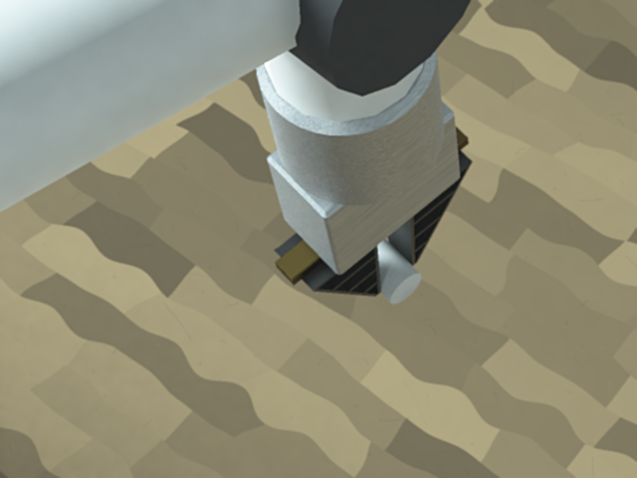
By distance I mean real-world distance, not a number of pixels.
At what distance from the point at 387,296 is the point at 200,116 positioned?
1.473 metres

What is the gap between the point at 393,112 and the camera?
60.9cm

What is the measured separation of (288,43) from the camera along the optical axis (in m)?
0.534

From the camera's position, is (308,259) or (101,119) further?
(308,259)

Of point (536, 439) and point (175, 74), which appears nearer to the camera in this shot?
point (175, 74)

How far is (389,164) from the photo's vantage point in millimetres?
633

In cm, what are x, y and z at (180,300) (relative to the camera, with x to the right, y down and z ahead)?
(-15.6, 6.9, 206.4)

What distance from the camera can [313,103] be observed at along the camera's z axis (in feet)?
1.975

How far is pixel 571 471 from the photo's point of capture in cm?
192.0

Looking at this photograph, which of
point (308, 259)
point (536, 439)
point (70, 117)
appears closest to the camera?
point (70, 117)

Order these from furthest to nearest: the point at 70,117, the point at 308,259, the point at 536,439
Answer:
the point at 536,439
the point at 308,259
the point at 70,117

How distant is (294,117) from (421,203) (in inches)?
4.31

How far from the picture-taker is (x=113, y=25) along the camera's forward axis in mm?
489

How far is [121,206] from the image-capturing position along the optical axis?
2143 mm

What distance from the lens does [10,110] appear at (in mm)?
472

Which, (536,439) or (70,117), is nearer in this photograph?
(70,117)

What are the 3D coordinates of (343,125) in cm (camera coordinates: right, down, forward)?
(0.8, -3.8, 60.8)

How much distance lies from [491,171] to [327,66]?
5.363 feet

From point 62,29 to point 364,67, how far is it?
0.103 m

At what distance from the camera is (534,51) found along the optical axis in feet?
7.412

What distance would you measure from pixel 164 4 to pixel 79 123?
4.1cm

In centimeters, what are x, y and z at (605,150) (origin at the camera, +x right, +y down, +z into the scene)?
(34.0, -10.4, 216.5)

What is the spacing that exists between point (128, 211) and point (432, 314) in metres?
0.381
